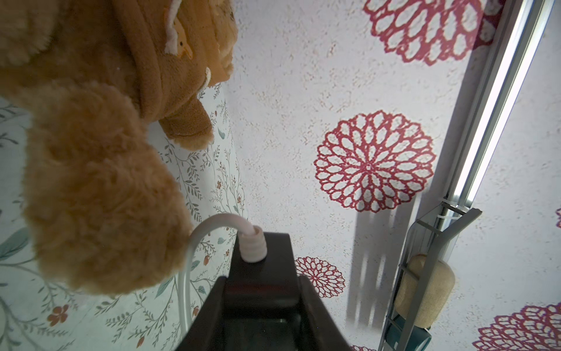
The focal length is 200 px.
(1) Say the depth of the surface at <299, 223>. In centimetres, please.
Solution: Estimated at 50.4 centimetres.
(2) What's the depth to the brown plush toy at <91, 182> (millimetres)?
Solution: It's roughly 81 millimetres from the lens.
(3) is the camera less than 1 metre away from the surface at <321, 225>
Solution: Yes.
